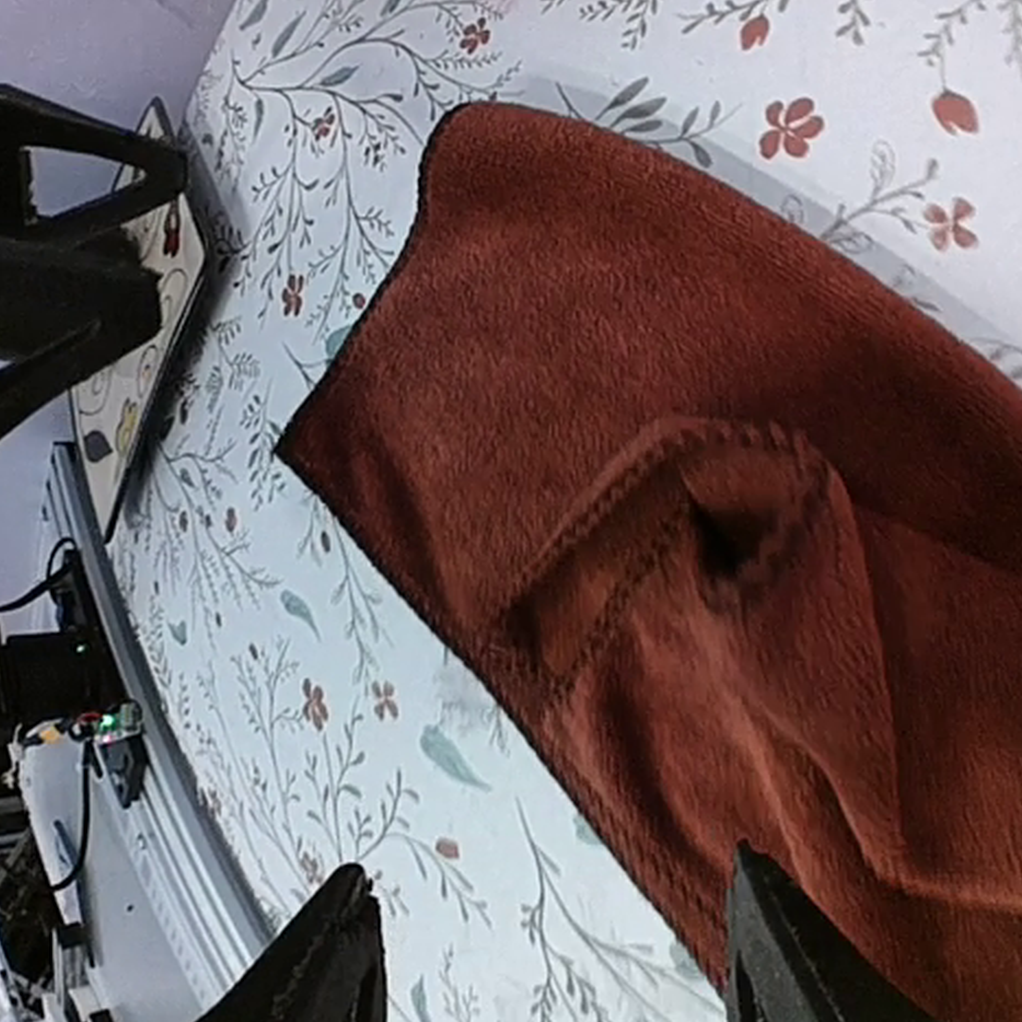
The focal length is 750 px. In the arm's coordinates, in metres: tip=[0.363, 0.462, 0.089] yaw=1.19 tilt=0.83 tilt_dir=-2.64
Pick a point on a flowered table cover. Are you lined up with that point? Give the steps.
Flowered table cover: pixel (1018, 158)
Going straight down, the gripper lands at: (757, 776)
Error right in the image ≈ 0.063 m
Error up in the image ≈ 0.123 m
Image right, in the arm's axes = (cos(yaw), sin(yaw)) = (cos(1.19), sin(1.19)) = (0.372, 0.928)
Image up, in the arm's axes = (-sin(yaw), cos(yaw)) = (-0.928, 0.372)
Move = error right * image right + error up * image up = 0.063 * (0.372, 0.928) + 0.123 * (-0.928, 0.372) = (-0.091, 0.104) m
Target = tip + move = (0.363, 0.462) + (-0.091, 0.104) = (0.272, 0.566) m
Distance to move = sqrt((-0.091)^2 + 0.104^2) = 0.138 m
Lined up (within 0.02 m)? 0.138 >= 0.02, so no
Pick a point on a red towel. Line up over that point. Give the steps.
Red towel: pixel (791, 585)
Going straight down, the gripper lands at: (757, 776)
Error right in the image ≈ 0.025 m
Error up in the image ≈ 0.042 m
Image right, in the arm's axes = (cos(yaw), sin(yaw)) = (cos(1.19), sin(1.19)) = (0.372, 0.928)
Image up, in the arm's axes = (-sin(yaw), cos(yaw)) = (-0.928, 0.372)
Move = error right * image right + error up * image up = 0.025 * (0.372, 0.928) + 0.042 * (-0.928, 0.372) = (-0.030, 0.039) m
Target = tip + move = (0.363, 0.462) + (-0.030, 0.039) = (0.333, 0.501) m
Distance to move = sqrt((-0.030)^2 + 0.039^2) = 0.049 m
Already lined up (within 0.02 m)? 0.049 >= 0.02, so no
